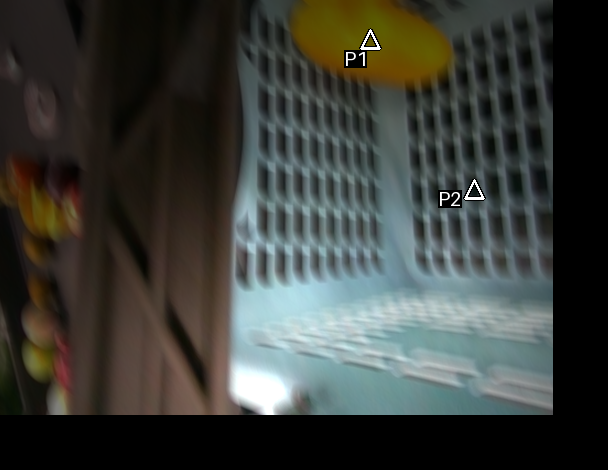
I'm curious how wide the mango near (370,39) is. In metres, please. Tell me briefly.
Around 0.058m, I'd say.
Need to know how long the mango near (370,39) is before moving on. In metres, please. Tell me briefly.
Looks like 0.126m.
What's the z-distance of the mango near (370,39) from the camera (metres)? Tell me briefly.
Roughly 0.301m.
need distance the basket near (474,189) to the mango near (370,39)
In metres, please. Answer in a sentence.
I'd say 0.132m.
